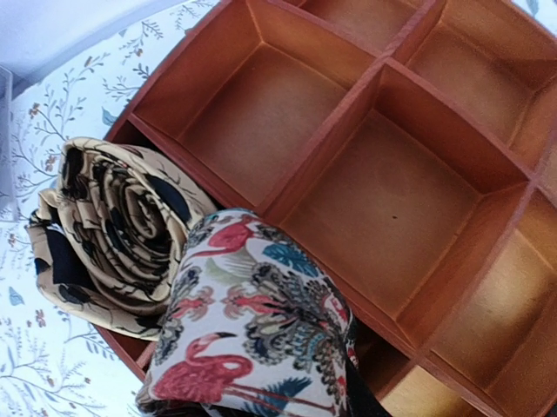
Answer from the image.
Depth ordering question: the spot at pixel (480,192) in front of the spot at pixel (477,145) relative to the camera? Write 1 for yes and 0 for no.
0
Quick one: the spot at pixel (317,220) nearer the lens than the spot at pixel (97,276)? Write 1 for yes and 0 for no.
0
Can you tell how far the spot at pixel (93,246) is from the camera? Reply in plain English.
The z-distance from the camera to the spot at pixel (93,246) is 11.1 centimeters.
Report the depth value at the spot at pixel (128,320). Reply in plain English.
Looking through the camera, the spot at pixel (128,320) is about 10.0 centimeters away.
